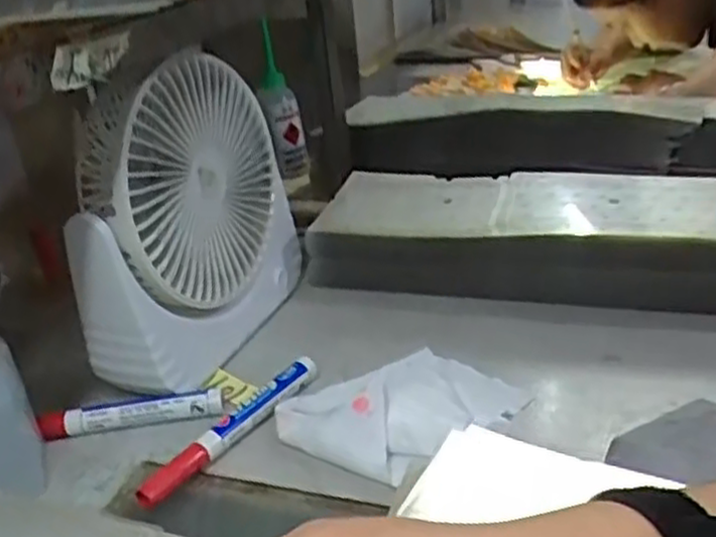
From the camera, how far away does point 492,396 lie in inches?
18.79

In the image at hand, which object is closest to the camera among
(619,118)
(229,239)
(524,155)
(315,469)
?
(315,469)

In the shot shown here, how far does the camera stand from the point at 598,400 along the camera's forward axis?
0.460 metres

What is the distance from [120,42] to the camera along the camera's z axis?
39.0cm

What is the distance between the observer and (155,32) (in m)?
0.435

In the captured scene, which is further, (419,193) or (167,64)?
(419,193)

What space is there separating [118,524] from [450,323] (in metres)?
0.282

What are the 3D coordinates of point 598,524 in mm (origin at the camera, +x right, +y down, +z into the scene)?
(75, 80, 240)

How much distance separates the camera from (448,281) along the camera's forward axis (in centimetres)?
58.9

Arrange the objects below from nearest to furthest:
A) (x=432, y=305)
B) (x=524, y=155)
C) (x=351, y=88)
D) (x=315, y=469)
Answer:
(x=315, y=469) → (x=432, y=305) → (x=524, y=155) → (x=351, y=88)

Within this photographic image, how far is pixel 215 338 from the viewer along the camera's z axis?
523 millimetres

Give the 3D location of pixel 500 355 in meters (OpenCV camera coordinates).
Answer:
(0.097, 0.059, 0.519)

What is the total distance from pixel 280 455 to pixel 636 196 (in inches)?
12.92

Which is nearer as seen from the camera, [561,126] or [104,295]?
[104,295]

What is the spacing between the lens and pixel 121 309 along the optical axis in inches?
18.31

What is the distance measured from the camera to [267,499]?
1.384 ft

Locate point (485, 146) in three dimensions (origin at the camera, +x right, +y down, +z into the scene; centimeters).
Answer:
(12.6, -12.0, 75.5)

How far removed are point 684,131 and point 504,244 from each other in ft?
0.861

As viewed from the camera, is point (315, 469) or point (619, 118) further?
point (619, 118)

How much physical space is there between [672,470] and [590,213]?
236 millimetres

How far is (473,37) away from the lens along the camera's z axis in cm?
157.6

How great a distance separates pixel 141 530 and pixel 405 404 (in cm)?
16.6

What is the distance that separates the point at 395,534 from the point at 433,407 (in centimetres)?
24.3
